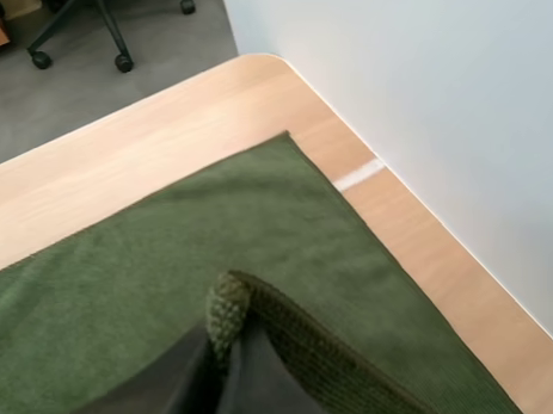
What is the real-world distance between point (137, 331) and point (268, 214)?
13.7cm

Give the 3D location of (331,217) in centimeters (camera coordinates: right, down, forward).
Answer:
(4.5, 0.9, 38.0)

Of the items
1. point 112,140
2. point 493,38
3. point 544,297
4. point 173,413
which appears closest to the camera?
point 173,413

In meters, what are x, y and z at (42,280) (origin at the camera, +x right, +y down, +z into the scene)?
(-0.193, 0.061, 0.383)

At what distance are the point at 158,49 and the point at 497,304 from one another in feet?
5.572

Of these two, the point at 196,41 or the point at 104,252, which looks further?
the point at 196,41

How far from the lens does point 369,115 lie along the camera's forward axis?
0.393 m

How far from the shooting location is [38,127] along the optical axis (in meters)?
1.609

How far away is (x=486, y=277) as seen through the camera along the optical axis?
337 millimetres

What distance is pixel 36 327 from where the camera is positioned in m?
0.359

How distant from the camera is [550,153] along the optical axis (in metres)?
0.231

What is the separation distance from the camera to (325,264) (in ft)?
1.171

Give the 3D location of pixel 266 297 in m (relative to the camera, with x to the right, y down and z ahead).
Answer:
(-0.002, 0.022, 0.110)

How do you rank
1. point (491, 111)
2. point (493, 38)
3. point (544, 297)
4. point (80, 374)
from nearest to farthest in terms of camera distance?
1. point (493, 38)
2. point (491, 111)
3. point (544, 297)
4. point (80, 374)

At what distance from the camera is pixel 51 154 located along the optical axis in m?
0.473

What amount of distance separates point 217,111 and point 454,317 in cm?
29.8

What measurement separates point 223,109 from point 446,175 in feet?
0.792

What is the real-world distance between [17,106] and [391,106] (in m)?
1.709

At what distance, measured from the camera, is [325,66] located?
0.424m

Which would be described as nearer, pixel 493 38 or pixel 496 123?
pixel 493 38

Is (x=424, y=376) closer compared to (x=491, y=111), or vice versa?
(x=491, y=111)

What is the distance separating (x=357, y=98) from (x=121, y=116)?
0.253 meters

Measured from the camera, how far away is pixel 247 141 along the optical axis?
0.447m
